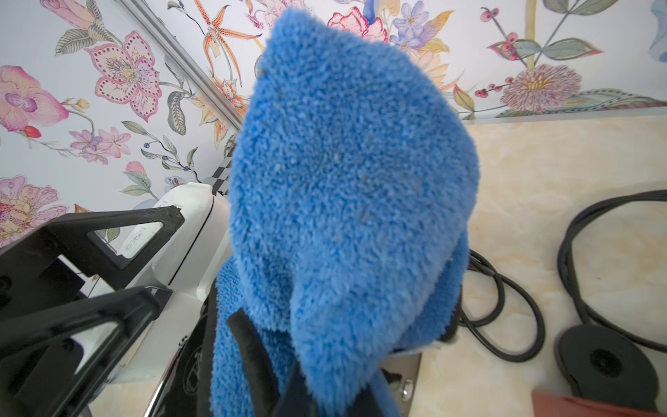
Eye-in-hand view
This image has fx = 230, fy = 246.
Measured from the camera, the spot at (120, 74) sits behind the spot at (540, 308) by 264mm.
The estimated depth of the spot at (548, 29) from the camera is 299mm.
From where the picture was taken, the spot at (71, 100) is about 467mm away.
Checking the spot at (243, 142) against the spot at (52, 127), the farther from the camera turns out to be the spot at (52, 127).
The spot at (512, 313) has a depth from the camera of 267mm.
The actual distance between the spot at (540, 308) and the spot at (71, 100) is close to 833mm.
